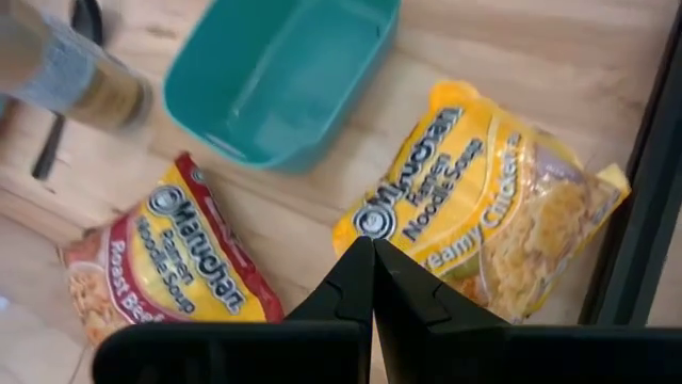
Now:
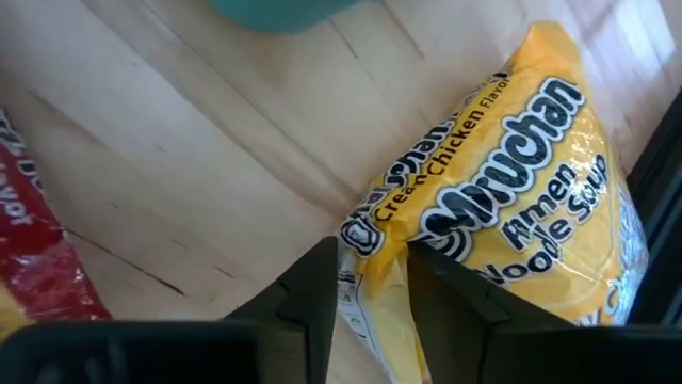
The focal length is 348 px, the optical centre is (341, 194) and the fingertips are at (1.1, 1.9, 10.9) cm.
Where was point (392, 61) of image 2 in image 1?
[374, 147]
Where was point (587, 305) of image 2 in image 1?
[470, 222]
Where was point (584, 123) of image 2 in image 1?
[460, 125]
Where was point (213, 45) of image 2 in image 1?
[290, 186]
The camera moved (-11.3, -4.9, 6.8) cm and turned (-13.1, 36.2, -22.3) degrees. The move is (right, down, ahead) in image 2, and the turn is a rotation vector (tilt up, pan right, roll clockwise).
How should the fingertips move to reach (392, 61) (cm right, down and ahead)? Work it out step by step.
Match in image 1: (374, 147)
Lens distortion: small
Without the rotation = (374, 147) rotated by (13.1, -36.2, 22.3) degrees = (173, 19)
Parallax in x = 173 - 392 = -219 px
Pixels from centre = 173 - 341 = -168 px
Depth = (focal length · move right - pixels from centre · move ahead) / parallax = (348 · (-11.3) - (-168) · 6.8) / (-219) = (-3932.4 - (-1142.4)) / (-219) = -2790 / (-219) = 12.7 cm
Right of the camera = (x - centre x) · depth / focal length = (392 - 341) · 12.7 / 348 = 1.9 cm
Down from the camera = (y - centre y) · depth / focal length = (61 - 194) · 12.7 / 348 = -4.9 cm
From the fingertips = (right, down, depth) - fingertips = (1.9, -4.9, 12.7) - (1.1, 1.9, 10.9) = (0.8, -6.8, 1.8) cm
Between the fingers? no
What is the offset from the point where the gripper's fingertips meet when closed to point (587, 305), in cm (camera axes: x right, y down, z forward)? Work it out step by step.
Match in image 1: (470, 222)
Lens distortion: small
Without the rotation = (470, 222) rotated by (13.1, -36.2, 22.3) degrees = (243, 144)
Parallax in x = 243 - 587 = -344 px
Pixels from centre = 243 - 341 = -98 px
Depth = (focal length · move right - pixels from centre · move ahead) / parallax = (348 · (-11.3) - (-98) · 6.8) / (-344) = (-3932.4 - (-666.4)) / (-344) = -3266 / (-344) = 9.5 cm
Right of the camera = (x - centre x) · depth / focal length = (587 - 341) · 9.5 / 348 = 6.7 cm
Down from the camera = (y - centre y) · depth / focal length = (305 - 194) · 9.5 / 348 = 3.0 cm
From the fingertips = (right, down, depth) - fingertips = (6.7, 3.0, 9.5) - (1.1, 1.9, 10.9) = (5.6, 1.1, -1.4) cm
Between the fingers? no
